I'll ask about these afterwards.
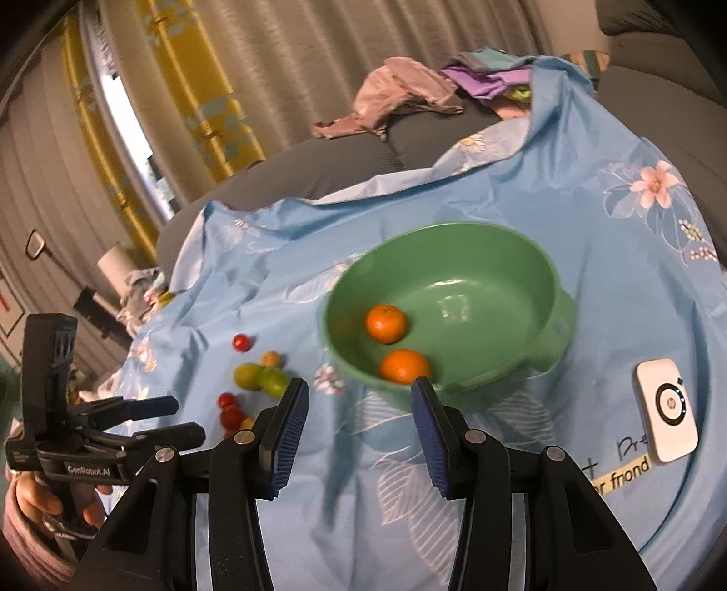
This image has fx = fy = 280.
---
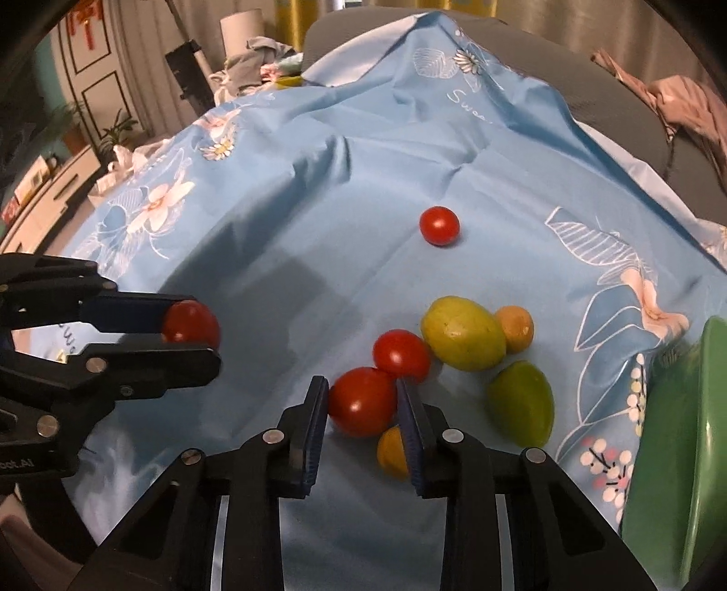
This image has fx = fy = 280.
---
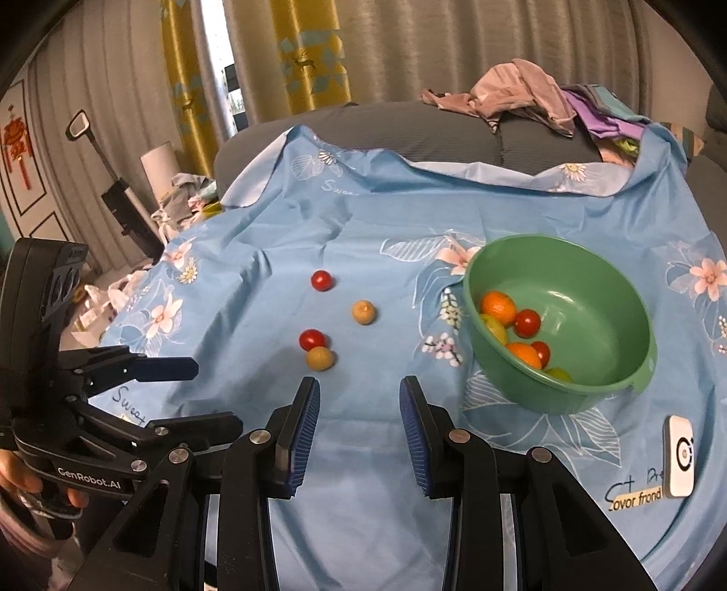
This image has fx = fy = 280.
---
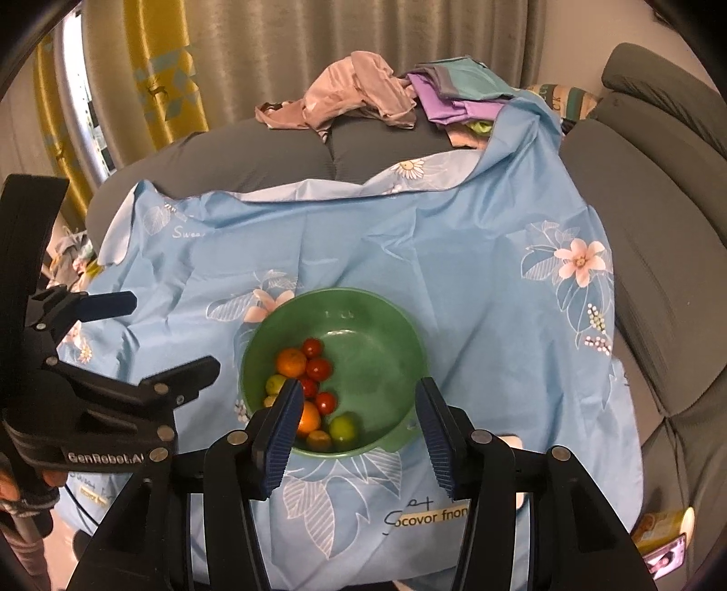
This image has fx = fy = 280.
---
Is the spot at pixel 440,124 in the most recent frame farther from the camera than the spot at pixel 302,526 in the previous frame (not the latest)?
yes
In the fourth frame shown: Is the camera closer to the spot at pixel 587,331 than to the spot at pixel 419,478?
no
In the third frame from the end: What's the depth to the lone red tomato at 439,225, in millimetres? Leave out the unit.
174
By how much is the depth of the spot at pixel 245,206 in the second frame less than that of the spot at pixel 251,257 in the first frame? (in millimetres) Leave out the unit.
458
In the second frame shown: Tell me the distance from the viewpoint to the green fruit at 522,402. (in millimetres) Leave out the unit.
105
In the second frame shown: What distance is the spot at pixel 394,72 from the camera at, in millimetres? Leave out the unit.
334
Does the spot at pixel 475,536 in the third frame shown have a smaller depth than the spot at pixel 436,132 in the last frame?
yes
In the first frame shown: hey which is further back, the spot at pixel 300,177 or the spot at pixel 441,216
spot at pixel 300,177
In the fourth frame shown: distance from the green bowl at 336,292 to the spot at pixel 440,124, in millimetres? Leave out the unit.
442
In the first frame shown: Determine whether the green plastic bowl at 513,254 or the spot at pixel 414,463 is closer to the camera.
spot at pixel 414,463
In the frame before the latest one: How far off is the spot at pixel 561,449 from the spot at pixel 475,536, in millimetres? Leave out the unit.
210
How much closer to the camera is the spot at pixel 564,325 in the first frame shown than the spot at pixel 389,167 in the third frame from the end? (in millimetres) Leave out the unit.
65
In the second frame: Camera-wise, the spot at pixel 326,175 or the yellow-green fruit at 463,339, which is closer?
yellow-green fruit at 463,339
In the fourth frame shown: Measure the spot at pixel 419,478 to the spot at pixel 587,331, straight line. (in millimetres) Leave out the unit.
358
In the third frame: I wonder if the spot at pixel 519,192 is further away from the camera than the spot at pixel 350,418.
yes
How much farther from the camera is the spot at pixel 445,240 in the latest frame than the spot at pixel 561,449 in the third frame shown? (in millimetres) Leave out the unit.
343
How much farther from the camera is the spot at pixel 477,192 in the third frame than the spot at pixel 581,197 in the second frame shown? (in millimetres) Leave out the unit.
301
